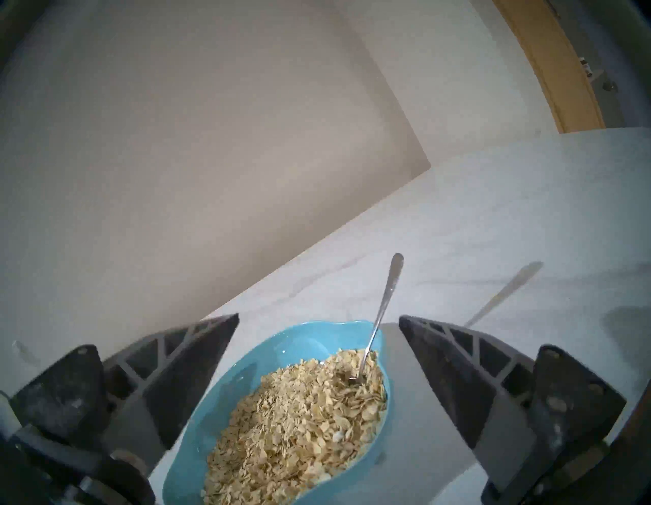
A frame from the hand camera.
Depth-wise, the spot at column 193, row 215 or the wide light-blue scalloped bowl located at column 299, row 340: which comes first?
the wide light-blue scalloped bowl located at column 299, row 340

